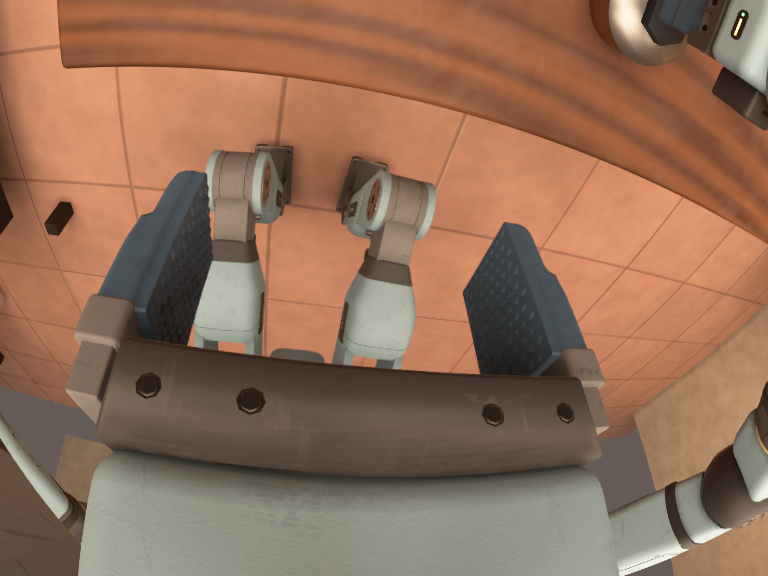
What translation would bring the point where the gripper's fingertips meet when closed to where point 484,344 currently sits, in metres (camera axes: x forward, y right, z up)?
(0.000, 0.045, -0.036)

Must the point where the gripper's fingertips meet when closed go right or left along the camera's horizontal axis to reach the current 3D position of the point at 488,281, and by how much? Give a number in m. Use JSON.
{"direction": "right", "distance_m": 0.047}

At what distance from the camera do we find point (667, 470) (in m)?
2.785

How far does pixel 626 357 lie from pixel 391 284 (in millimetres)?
2439

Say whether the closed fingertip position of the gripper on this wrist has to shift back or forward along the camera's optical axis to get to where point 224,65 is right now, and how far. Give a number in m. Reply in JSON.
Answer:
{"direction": "forward", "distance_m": 0.157}

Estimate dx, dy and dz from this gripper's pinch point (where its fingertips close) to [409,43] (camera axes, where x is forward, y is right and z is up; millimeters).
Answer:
(157, 32, 188)

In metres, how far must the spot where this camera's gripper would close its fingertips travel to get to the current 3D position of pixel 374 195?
0.701

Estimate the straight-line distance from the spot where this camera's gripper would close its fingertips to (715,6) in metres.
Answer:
0.263

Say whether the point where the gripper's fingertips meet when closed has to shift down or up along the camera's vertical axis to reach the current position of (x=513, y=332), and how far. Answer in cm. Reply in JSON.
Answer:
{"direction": "down", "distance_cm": 3.0}

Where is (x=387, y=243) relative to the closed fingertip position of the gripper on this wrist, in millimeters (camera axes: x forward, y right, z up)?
(660, 18, 73)

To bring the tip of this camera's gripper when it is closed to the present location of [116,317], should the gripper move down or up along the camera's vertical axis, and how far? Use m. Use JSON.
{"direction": "down", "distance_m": 0.022}

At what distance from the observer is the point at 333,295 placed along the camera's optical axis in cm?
174.3

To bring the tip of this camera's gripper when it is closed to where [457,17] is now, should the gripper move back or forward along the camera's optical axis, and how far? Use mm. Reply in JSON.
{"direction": "forward", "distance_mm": 139}

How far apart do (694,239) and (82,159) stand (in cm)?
271.6

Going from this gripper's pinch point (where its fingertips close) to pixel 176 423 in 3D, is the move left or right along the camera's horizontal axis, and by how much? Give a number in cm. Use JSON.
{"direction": "left", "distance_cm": 2.2}

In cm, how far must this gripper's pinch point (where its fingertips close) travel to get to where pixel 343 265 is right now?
148.2

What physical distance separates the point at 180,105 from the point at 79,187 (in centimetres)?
59.9

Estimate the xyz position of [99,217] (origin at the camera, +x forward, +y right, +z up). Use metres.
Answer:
(1.299, -1.155, 0.286)

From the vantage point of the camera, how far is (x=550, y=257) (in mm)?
1623

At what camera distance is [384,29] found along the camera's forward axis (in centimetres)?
27.7
